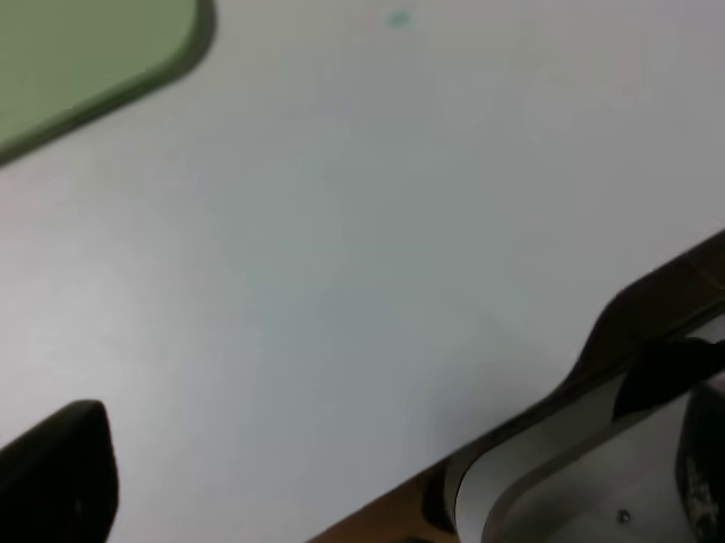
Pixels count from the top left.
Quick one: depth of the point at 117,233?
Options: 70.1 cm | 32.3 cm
32.3 cm
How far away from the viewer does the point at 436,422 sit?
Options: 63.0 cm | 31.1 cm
31.1 cm
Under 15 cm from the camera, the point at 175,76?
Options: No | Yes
No
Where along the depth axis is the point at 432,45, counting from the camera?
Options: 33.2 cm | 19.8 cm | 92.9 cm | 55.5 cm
33.2 cm
